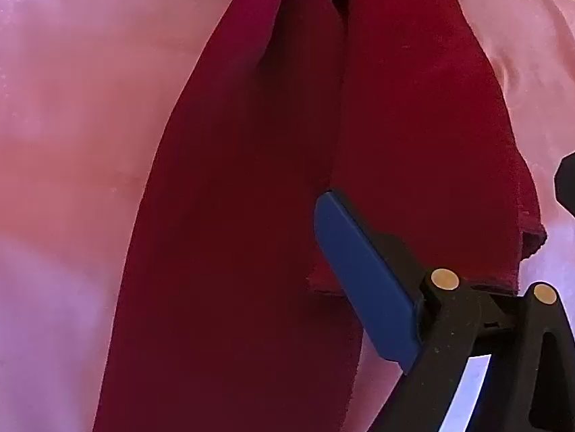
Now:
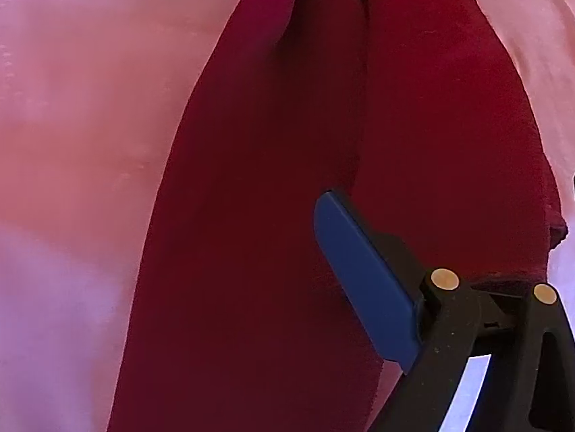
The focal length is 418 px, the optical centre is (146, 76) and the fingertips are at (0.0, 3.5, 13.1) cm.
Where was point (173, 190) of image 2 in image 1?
[156, 202]
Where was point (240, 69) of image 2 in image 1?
[225, 79]
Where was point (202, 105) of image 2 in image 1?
[184, 121]
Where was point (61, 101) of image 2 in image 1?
[55, 121]
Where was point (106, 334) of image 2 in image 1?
[94, 338]
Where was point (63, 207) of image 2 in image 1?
[56, 219]
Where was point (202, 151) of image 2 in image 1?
[187, 158]
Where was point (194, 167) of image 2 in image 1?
[179, 173]
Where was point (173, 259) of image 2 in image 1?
[157, 260]
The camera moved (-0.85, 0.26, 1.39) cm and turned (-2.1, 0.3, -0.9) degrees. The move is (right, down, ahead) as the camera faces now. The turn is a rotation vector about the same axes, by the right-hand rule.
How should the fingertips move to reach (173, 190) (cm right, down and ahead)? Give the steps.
Same point in image 1: (156, 202)
Lens distortion: small
Corrected for the turn = (156, 202) rotated by (2.1, -0.3, 0.9) degrees = (152, 186)
Shift in x = 152 - 173 = -21 px
Pixels from centre = 152 - 146 = 6 px
Depth = (focal length × move right - pixels from centre × move ahead) / shift = (418 × (-0.85) - 6 × 1.39) / (-21) = (-355.3 - 8.34) / (-21) = -363.64 / (-21) = 17.3 cm
Right of the camera = (x - centre x) × depth / focal length = (173 - 146) × 17.3 / 418 = 1.1 cm
Down from the camera = (y - centre y) × depth / focal length = (190 - 76) × 17.3 / 418 = 4.7 cm
From the fingertips = (right, down, depth) - fingertips = (1.1, 4.7, 17.3) - (0.0, 3.5, 13.1) = (1.1, 1.2, 4.2) cm
Between the fingers? no
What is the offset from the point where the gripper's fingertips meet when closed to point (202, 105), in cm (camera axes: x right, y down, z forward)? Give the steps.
Same point in image 1: (184, 121)
Lens distortion: small
Corrected for the turn = (184, 121) rotated by (2.1, -0.3, 0.9) degrees = (181, 106)
Shift in x = 181 - 202 = -21 px
Pixels from centre = 181 - 146 = 35 px
Depth = (focal length × move right - pixels from centre × move ahead) / shift = (418 × (-0.85) - 35 × 1.39) / (-21) = (-355.3 - 48.65) / (-21) = -403.95 / (-21) = 19.2 cm
Right of the camera = (x - centre x) × depth / focal length = (202 - 146) × 19.2 / 418 = 2.6 cm
Down from the camera = (y - centre y) × depth / focal length = (105 - 76) × 19.2 / 418 = 1.3 cm
From the fingertips = (right, down, depth) - fingertips = (2.6, 1.3, 19.2) - (0.0, 3.5, 13.1) = (2.6, -2.2, 6.1) cm
Between the fingers? no
